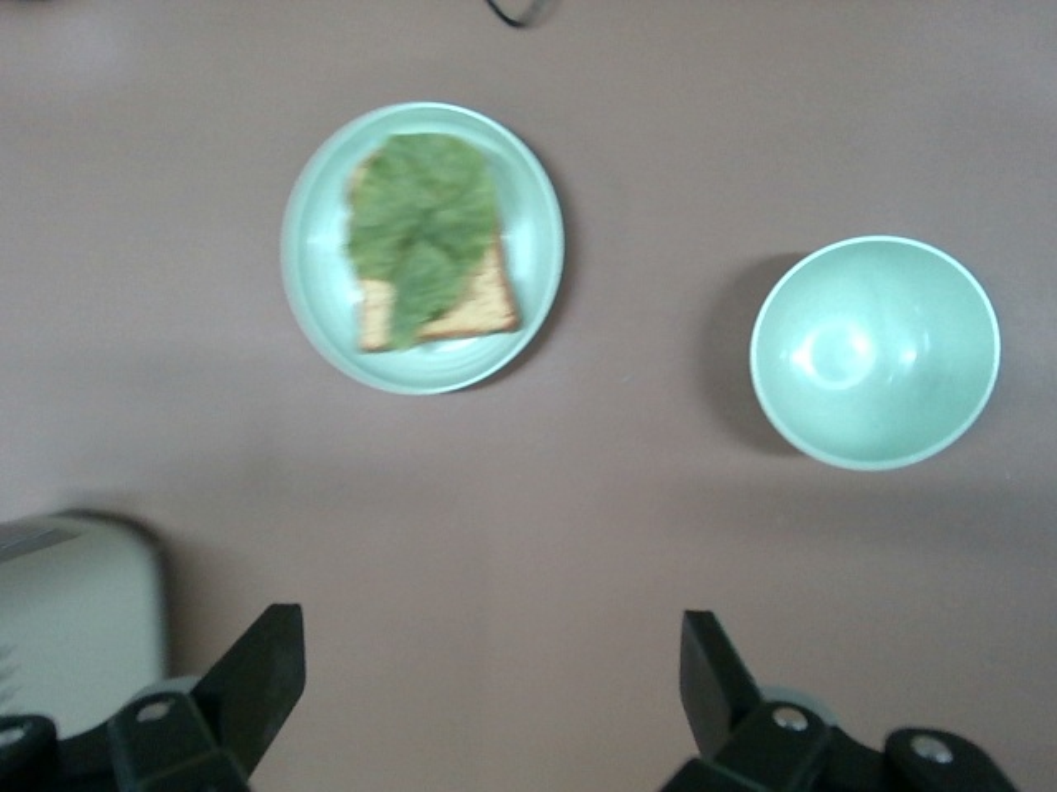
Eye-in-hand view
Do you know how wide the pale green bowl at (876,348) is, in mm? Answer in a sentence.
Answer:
The estimated width of the pale green bowl at (876,348) is 137 millimetres.
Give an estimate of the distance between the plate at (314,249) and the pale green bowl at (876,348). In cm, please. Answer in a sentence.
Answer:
Going straight from the plate at (314,249) to the pale green bowl at (876,348) covers 38.9 centimetres.
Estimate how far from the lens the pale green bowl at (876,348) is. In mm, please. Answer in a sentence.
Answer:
The z-distance from the camera to the pale green bowl at (876,348) is 406 millimetres.
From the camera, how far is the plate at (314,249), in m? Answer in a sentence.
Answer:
From the viewpoint of this photo, the plate at (314,249) is 0.463 metres away.
